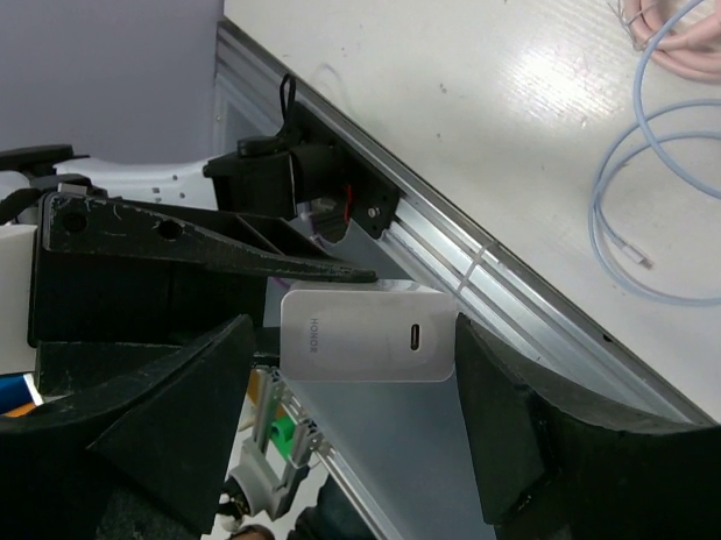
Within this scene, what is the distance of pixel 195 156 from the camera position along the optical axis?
749 millimetres

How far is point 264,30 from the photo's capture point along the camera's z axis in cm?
56.3

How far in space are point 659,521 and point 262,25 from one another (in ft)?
2.076

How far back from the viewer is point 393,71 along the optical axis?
0.430 m

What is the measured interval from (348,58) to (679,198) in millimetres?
333

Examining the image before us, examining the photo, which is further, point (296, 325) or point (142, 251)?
point (142, 251)

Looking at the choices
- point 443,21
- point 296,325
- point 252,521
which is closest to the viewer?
point 296,325

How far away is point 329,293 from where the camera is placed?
14.1 cm

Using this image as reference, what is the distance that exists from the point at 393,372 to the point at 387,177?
0.352m

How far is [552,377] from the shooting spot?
91 mm

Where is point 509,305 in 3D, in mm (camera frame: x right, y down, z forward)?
(134, 32, 410)

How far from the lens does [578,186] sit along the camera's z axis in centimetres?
33.2

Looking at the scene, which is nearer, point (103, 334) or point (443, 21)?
point (103, 334)

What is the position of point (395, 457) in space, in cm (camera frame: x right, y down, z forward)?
(5.0, 26.6, 64.6)

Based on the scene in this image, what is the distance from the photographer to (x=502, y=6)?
0.332 m

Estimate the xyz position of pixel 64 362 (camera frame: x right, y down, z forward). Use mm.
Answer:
(-111, 35, 173)

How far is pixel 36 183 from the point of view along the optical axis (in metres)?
0.322

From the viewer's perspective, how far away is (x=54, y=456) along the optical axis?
0.186 feet

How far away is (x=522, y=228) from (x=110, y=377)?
1.036ft

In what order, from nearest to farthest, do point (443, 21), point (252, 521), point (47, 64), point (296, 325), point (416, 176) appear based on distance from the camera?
point (296, 325) → point (443, 21) → point (416, 176) → point (47, 64) → point (252, 521)

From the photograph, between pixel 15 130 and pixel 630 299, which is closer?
pixel 630 299

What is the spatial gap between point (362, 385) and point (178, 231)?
0.508m

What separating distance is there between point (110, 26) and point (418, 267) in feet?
1.554
